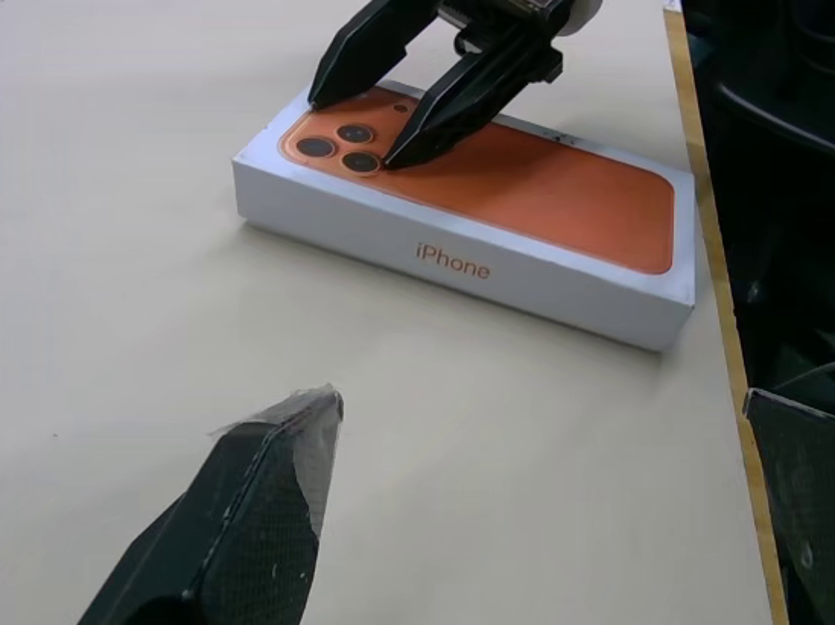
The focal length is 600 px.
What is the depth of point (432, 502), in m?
0.171
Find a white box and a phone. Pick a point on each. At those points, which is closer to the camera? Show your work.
White box: at (332, 212), depth ≈ 21.5 cm
Phone: at (525, 183), depth ≈ 23.9 cm
Depths: 21.5 < 23.9
Closer: white box
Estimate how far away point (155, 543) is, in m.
0.061
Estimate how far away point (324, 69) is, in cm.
23.9
